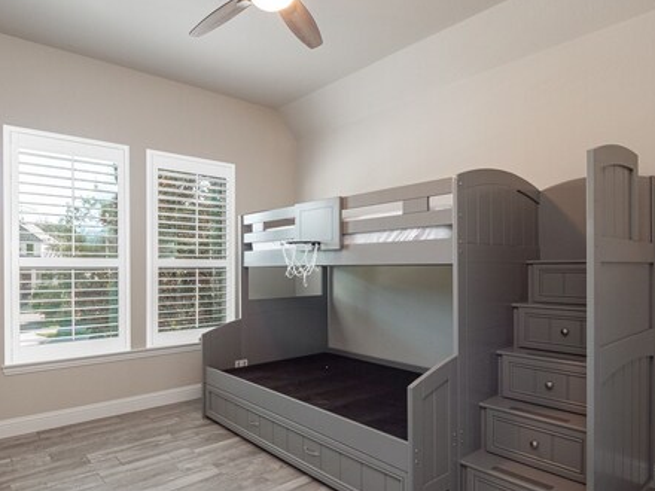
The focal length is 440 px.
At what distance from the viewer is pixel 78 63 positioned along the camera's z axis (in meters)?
3.21

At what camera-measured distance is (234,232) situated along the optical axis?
4139mm

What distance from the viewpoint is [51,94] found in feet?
10.1

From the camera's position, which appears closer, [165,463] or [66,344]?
[165,463]

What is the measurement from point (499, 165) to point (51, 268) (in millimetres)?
3283

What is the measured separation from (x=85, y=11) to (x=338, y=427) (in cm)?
290

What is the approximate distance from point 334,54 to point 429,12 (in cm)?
75

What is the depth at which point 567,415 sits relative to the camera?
2163 millimetres

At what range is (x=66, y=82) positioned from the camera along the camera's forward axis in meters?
3.15

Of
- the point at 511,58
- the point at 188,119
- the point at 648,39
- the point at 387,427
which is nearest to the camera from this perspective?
the point at 387,427

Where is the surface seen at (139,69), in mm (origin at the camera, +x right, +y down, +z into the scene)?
(-1544, -1423, 3492)

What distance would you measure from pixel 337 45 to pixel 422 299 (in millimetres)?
1992

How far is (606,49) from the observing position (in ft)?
9.17

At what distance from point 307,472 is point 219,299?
202 centimetres

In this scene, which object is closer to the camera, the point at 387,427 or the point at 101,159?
the point at 387,427

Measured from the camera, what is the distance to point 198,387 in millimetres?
3713

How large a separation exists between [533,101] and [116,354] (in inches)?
136

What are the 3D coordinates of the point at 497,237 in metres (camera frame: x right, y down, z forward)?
(0.89, -0.03, 2.48)

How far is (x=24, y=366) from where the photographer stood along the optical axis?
2786mm

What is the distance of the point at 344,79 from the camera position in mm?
3814

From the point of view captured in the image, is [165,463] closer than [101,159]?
Yes

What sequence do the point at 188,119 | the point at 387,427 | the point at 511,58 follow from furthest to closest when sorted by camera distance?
the point at 188,119
the point at 511,58
the point at 387,427

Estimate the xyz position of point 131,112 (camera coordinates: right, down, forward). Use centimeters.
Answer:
(-161, -108, 348)
